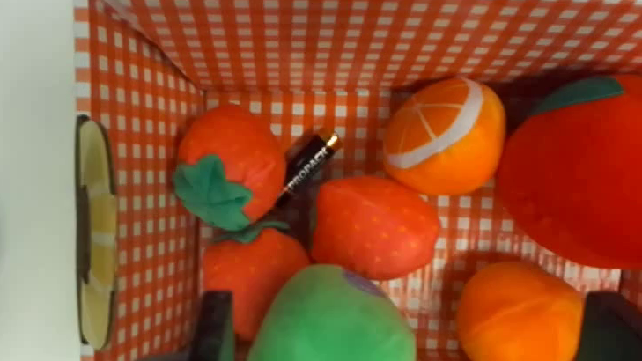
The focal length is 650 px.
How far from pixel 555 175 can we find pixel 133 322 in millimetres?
175

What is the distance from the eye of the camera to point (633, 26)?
0.228 meters

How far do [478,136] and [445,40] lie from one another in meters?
0.044

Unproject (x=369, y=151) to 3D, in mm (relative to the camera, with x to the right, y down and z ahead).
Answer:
(24, -14, 324)

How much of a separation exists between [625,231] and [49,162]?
0.266 meters

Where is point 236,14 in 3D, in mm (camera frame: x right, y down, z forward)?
(-29, -57, 226)

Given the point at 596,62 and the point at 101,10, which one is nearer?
the point at 101,10

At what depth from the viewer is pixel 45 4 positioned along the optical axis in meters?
0.324

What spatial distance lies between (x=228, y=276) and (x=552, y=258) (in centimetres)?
16.2

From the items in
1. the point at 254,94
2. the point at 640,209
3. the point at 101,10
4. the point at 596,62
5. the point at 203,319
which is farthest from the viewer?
the point at 254,94

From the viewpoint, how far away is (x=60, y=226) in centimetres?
32.7

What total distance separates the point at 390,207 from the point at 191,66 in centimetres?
10.5

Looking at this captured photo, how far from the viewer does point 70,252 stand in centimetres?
32.8

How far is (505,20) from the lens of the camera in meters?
0.226

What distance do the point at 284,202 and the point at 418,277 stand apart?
0.261ft

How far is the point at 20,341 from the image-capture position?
0.329 metres

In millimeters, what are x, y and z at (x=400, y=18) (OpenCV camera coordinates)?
(27, -55, 227)

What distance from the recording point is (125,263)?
248 millimetres

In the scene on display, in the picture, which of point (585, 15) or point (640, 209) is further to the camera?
point (640, 209)

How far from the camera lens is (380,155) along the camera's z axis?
32.4 cm

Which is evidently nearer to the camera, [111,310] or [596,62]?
[111,310]

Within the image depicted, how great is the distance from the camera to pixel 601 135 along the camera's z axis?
246 millimetres

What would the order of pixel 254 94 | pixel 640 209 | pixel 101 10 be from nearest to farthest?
1. pixel 101 10
2. pixel 640 209
3. pixel 254 94
